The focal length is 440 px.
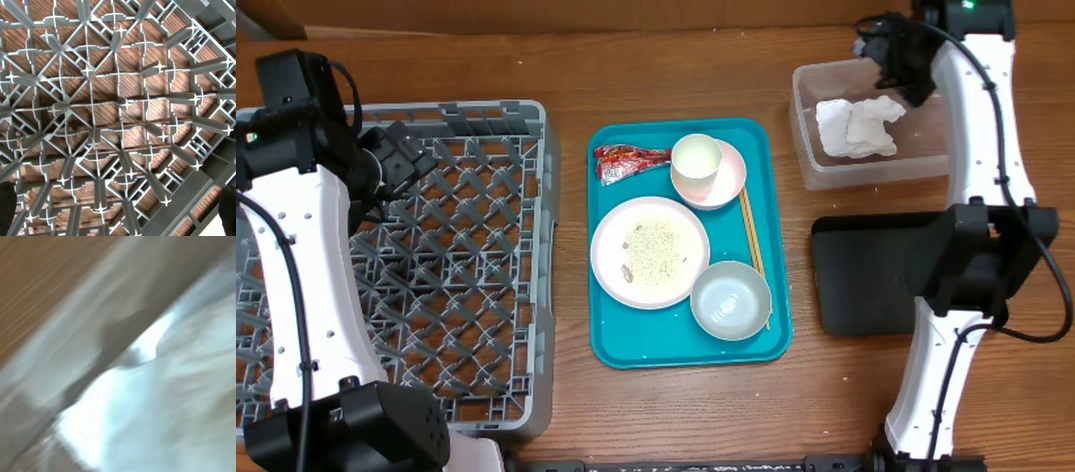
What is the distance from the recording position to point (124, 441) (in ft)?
0.807

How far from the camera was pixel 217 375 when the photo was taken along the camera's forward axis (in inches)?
8.95

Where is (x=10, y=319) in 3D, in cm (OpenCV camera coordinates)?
(-6.6, -2.1, 26.7)

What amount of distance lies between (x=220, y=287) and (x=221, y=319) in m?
0.019

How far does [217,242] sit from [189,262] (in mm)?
17

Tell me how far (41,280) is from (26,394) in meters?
0.069

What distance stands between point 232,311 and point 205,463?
79 millimetres

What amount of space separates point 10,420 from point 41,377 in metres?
0.035

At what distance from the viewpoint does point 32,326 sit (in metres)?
0.264

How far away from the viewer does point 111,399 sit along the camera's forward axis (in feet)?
0.808

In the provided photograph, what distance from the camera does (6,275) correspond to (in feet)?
0.875

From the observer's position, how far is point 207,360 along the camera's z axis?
0.230 metres

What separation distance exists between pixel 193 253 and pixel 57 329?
0.283ft

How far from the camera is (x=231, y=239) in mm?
237

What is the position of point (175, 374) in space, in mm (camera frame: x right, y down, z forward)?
(30, 11, 236)

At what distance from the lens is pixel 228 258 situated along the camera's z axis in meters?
0.239

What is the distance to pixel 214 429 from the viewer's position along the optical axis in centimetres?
22.9

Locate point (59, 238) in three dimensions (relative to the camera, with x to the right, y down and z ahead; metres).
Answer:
(-0.035, -0.067, 0.259)
